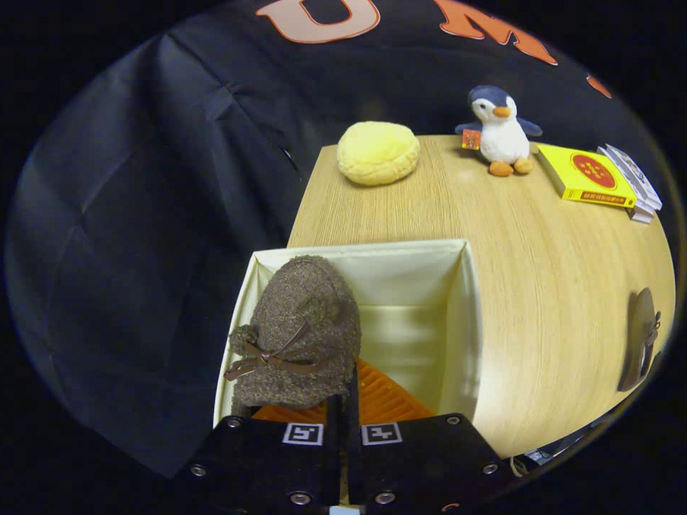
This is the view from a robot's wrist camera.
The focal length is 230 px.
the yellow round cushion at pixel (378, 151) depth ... 0.38 meters.
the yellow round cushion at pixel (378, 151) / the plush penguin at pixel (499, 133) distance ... 0.26 meters.
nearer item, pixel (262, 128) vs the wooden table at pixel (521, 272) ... The wooden table at pixel (521, 272).
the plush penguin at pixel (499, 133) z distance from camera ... 0.32 meters.
